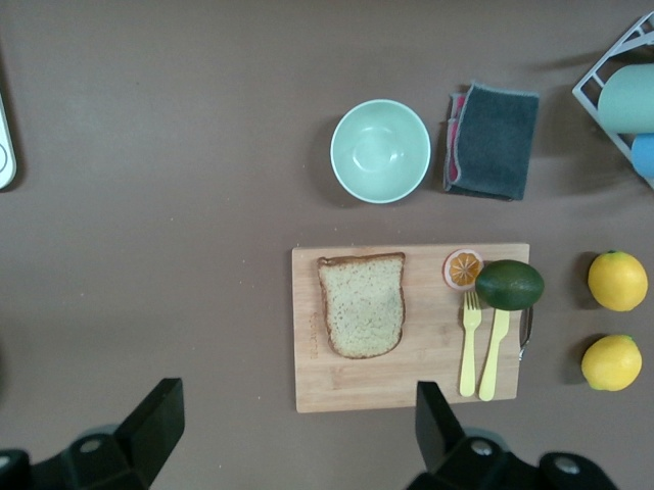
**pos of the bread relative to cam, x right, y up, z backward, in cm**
4.7, -8.6, -53.0

